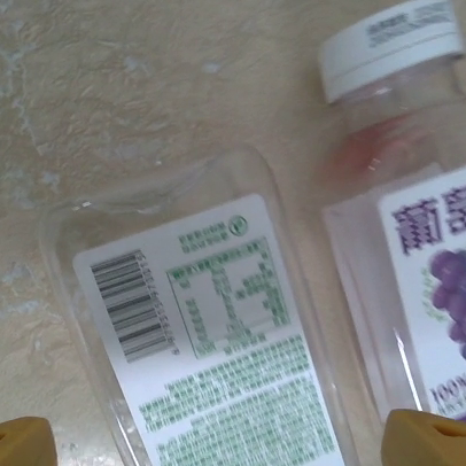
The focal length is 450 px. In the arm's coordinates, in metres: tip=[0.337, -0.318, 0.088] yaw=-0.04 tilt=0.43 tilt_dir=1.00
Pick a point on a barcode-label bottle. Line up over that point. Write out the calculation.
Barcode-label bottle: pixel (206, 378)
Going straight down, the gripper lands at: (190, 387)
Offset right in the picture: about 0.004 m
Offset up in the picture: about 0.003 m
Picture right, in the arm's axes = (cos(yaw), sin(yaw)) = (cos(-0.04), sin(-0.04)) = (0.999, -0.040)
Picture up, in the arm's axes = (-sin(yaw), cos(yaw)) = (0.040, 0.999)
Move = offset right * picture right + offset up * picture up = 0.004 * (0.999, -0.040) + 0.003 * (0.040, 0.999) = (0.004, 0.003) m
Target = tip + move = (0.337, -0.318) + (0.004, 0.003) = (0.341, -0.315) m
Distance to move = sqrt(0.004^2 + 0.003^2) = 0.005 m
Lined up already (within 0.02 m)? 0.005 < 0.02, so yes
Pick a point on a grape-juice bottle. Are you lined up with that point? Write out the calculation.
Grape-juice bottle: pixel (457, 286)
Going straight down, the gripper lands at: (190, 387)
Offset right in the picture: about 0.080 m
Offset up in the picture: about 0.027 m
Picture right, in the arm's axes = (cos(yaw), sin(yaw)) = (cos(-0.04), sin(-0.04)) = (0.999, -0.040)
Picture up, in the arm's axes = (-sin(yaw), cos(yaw)) = (0.040, 0.999)
Move = offset right * picture right + offset up * picture up = 0.080 * (0.999, -0.040) + 0.027 * (0.040, 0.999) = (0.081, 0.024) m
Target = tip + move = (0.337, -0.318) + (0.081, 0.024) = (0.418, -0.294) m
Distance to move = sqrt(0.081^2 + 0.024^2) = 0.084 m
Lined up (within 0.02 m)? 0.084 >= 0.02, so no
